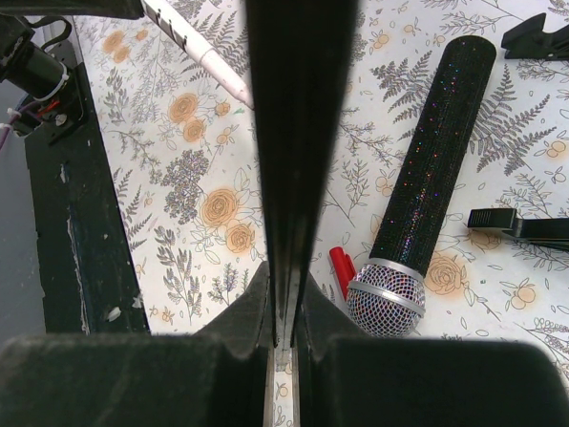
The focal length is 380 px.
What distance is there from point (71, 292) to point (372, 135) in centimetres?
34.8

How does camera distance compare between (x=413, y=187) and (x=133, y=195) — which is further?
(x=133, y=195)

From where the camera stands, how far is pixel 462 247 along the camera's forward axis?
0.260 meters

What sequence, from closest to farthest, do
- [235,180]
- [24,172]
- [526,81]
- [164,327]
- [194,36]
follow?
[194,36] → [526,81] → [164,327] → [235,180] → [24,172]

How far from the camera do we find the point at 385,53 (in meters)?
0.348

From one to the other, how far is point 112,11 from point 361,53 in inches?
10.19

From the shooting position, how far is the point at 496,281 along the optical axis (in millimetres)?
244

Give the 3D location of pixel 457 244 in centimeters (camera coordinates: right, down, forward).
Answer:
(12.3, 2.2, 26.2)

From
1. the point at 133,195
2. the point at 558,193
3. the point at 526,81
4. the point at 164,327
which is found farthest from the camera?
the point at 133,195

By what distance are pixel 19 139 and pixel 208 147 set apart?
0.355 metres

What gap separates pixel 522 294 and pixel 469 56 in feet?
0.560

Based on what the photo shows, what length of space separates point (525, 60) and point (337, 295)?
0.773 ft

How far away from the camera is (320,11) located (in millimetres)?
37

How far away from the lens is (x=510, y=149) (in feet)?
0.891

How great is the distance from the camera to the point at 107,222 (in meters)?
0.416

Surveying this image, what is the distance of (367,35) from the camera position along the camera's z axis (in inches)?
14.34

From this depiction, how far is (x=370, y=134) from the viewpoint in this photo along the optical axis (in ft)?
1.061

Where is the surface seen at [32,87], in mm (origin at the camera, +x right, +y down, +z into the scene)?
(-340, -170, 511)

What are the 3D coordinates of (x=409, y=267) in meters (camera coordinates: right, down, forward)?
(0.078, 0.034, 0.232)

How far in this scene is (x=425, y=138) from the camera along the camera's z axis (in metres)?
0.261

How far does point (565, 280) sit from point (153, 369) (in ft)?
0.897

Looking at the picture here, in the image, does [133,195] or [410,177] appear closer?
[410,177]

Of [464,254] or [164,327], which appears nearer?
[464,254]
